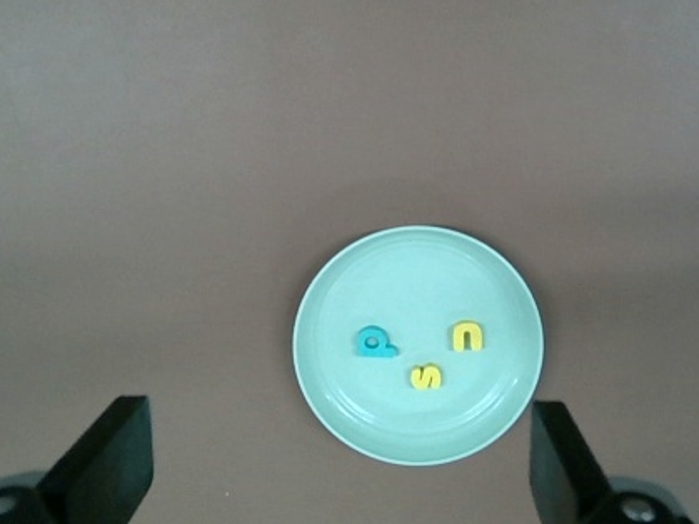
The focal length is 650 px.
What is the lateral distance, with direction, from the gripper tips to the round mint-green plate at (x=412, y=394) (centimetres)?
Right by 3.3 centimetres.
What's the depth of the round mint-green plate in this frame (centimetres)?
53.5 centimetres.
